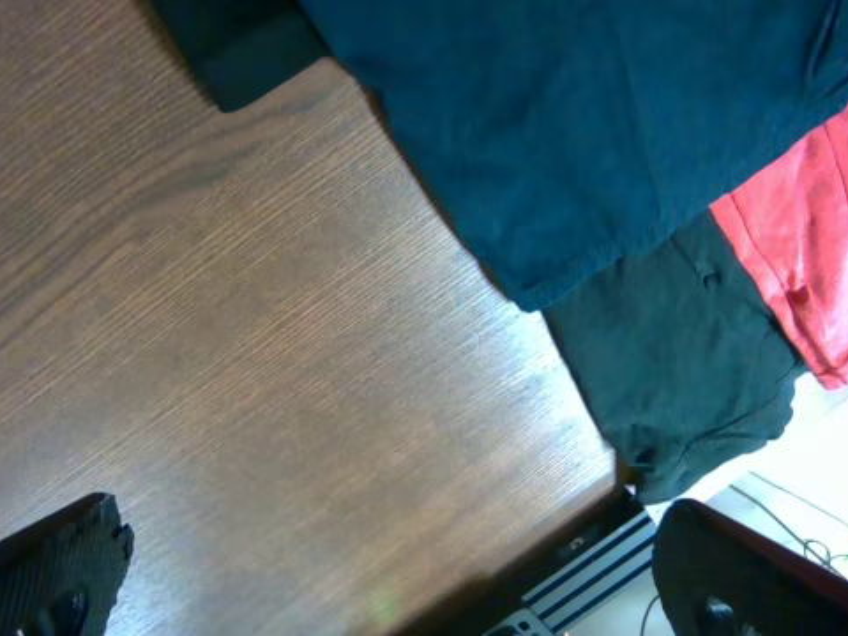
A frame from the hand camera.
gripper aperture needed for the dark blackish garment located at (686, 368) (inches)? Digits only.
4.7
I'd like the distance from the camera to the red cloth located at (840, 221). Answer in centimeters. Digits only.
31.5
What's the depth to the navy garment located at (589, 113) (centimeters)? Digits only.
25.9
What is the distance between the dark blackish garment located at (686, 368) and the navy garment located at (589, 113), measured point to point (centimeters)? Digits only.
17.2
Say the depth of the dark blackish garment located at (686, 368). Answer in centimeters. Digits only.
34.2
